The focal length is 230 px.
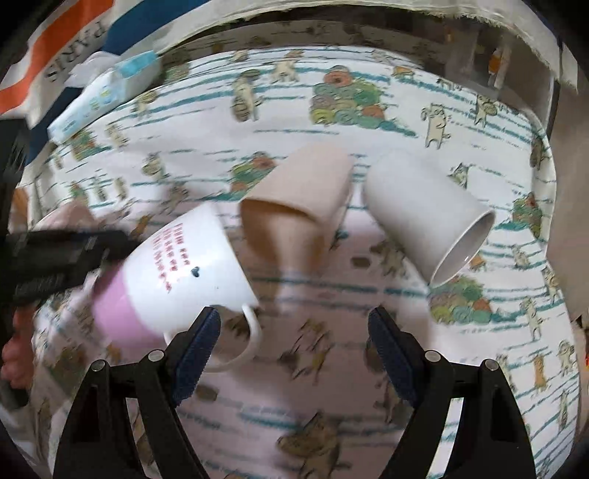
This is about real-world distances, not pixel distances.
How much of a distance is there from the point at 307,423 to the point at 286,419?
0.043 ft

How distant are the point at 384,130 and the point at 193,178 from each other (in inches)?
9.19

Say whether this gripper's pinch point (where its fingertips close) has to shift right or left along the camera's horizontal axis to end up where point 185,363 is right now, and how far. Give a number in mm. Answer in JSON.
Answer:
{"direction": "left", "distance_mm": 42}

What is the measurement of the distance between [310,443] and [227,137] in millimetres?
278

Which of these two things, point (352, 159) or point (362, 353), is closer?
point (362, 353)

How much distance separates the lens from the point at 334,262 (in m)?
0.190

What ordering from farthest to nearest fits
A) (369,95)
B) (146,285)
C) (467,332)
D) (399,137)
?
1. (399,137)
2. (369,95)
3. (467,332)
4. (146,285)

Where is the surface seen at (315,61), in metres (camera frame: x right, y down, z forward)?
(0.020, -0.175, 0.158)

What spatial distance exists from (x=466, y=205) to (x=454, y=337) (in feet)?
0.332

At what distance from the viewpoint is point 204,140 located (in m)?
0.220

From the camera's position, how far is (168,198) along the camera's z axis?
27.2cm

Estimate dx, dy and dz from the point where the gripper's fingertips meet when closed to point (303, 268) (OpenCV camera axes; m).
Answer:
(0.006, -0.020, 0.058)

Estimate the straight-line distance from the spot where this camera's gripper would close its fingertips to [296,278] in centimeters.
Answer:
5.4

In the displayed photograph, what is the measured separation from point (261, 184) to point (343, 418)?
0.555 ft

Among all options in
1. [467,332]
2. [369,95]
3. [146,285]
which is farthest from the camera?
[369,95]

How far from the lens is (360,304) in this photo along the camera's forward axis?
162mm

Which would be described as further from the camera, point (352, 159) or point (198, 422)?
point (352, 159)

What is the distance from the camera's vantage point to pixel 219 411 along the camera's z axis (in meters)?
0.113

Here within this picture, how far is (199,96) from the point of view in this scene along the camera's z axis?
182 mm

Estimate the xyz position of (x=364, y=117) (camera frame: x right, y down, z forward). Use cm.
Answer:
(6.8, -12.8, 18.7)

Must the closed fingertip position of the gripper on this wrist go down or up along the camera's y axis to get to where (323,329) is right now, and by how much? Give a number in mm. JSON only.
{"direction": "down", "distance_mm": 21}

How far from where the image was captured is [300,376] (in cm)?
13.0

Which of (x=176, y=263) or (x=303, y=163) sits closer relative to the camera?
(x=176, y=263)

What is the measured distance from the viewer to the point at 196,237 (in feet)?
0.369

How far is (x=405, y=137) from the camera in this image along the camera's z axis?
193 millimetres

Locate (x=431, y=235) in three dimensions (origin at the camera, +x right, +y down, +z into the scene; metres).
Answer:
(0.096, -0.010, 0.139)

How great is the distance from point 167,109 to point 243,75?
0.317 ft
